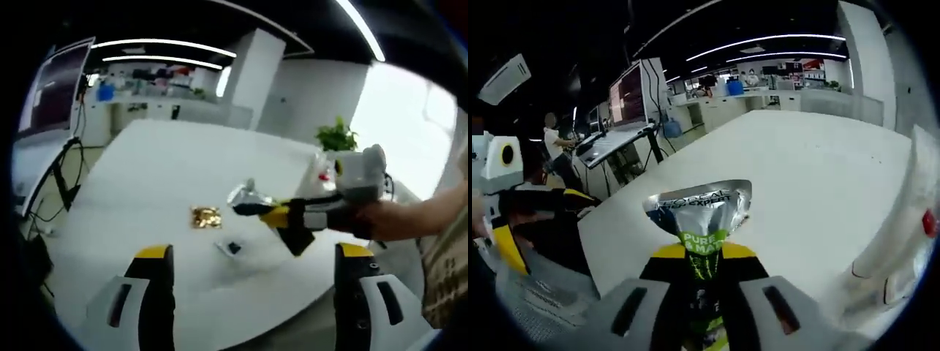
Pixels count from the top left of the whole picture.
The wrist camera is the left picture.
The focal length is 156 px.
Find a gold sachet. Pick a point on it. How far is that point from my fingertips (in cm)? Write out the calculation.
Where the fingertips would meet: pixel (246, 239), depth ≈ 12.4 cm
Gold sachet: pixel (206, 217), depth ≈ 31.6 cm
Forward = object depth - fingertip depth = 31.6 - 12.4 = 19.2 cm
Right of the fingertips ≈ -8.8 cm
Down from the fingertips ≈ 2.9 cm
Straight-line distance = sqrt(forward^2 + right^2 + down^2) = sqrt(19.2^2 + (-8.8)^2 + 2.9^2) = 21.3 cm
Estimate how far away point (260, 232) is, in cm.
32.5
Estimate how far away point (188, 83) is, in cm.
399.8
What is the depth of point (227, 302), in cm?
17.3
